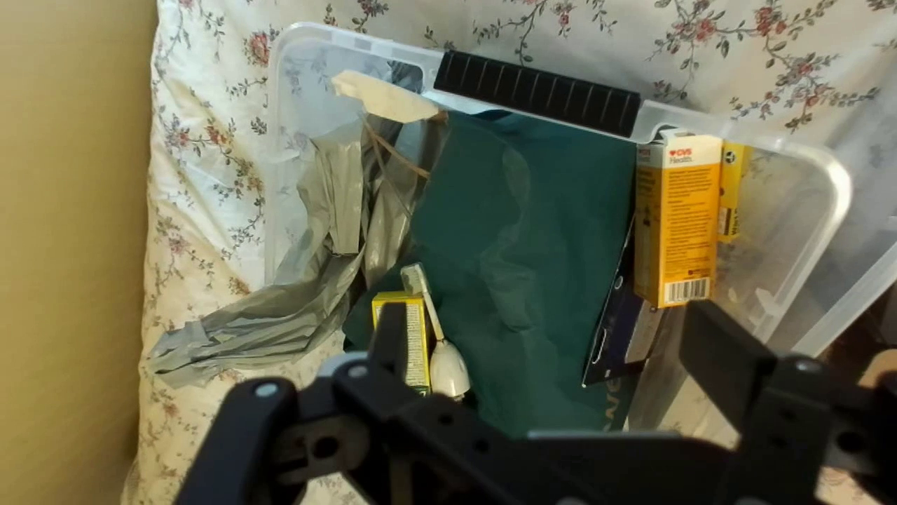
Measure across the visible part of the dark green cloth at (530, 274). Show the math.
True size ≈ 15.8 cm
Edge pixels: (426, 274), (612, 275)
Size in the image = √((612 - 426)² + (275 - 274)²) = 186 px
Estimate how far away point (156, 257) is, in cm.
80.7
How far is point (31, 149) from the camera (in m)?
0.712
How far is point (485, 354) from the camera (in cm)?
43.4
